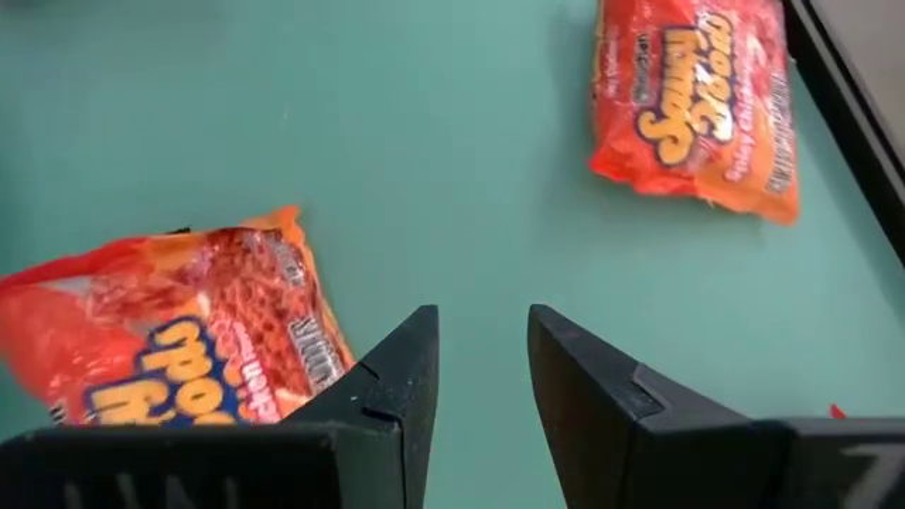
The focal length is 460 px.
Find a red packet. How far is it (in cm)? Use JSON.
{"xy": [702, 98], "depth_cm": 23.5}
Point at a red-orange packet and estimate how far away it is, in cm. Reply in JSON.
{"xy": [185, 340], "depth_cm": 17.5}
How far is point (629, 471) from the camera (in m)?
0.064
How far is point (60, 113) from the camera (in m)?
0.237
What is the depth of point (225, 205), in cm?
23.4
